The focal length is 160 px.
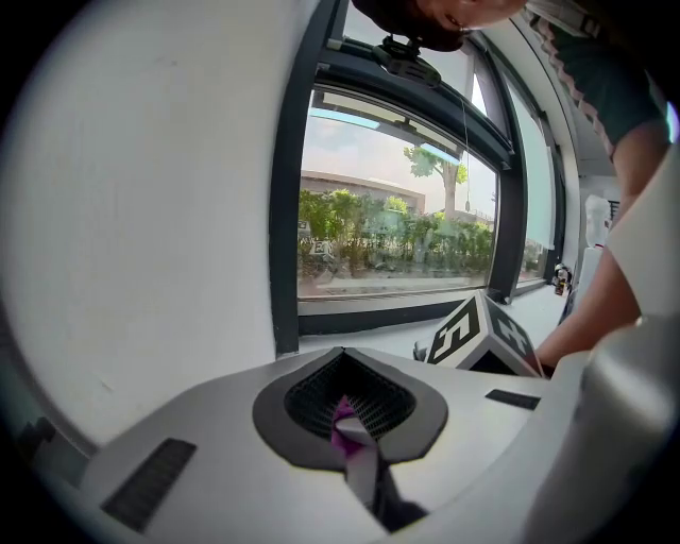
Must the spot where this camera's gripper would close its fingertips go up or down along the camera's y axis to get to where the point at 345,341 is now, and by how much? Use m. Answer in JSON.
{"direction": "down", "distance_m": 0.101}

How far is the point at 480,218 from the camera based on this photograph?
53.8 centimetres

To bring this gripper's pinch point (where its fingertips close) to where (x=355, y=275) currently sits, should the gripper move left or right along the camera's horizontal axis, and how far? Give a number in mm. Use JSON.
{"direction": "right", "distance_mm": 32}

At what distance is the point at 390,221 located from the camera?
0.432 metres

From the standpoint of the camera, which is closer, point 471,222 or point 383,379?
point 383,379

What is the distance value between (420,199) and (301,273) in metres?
0.415

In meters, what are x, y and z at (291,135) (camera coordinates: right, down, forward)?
(-0.075, -0.208, 0.197)

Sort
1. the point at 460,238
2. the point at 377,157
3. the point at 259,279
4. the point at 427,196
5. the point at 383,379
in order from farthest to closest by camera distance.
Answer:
the point at 460,238, the point at 427,196, the point at 377,157, the point at 259,279, the point at 383,379

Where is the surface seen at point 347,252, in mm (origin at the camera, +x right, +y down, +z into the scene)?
(19, -49, 422)

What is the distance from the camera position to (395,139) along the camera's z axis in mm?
375

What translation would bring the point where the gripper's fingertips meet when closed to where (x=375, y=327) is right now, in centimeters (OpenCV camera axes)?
(7.8, 8.8, 27.2)

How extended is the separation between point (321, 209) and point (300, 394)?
37.8cm

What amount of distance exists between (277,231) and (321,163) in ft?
0.789

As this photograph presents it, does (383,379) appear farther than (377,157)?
No

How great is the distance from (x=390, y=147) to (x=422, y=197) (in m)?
0.177

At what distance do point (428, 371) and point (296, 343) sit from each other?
26.6cm

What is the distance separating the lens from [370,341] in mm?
337

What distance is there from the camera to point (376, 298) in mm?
446

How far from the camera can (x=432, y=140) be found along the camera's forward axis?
1.325 ft

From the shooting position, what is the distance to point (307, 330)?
0.334m

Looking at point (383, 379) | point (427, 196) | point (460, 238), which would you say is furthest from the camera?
point (460, 238)

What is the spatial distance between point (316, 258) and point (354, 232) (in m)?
0.121

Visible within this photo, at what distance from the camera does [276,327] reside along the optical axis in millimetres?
264

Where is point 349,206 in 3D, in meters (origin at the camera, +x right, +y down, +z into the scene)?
(0.021, -0.165, 0.393)

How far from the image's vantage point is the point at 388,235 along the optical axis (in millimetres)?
440

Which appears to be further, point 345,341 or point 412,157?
point 412,157

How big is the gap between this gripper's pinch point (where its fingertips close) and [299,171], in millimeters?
240
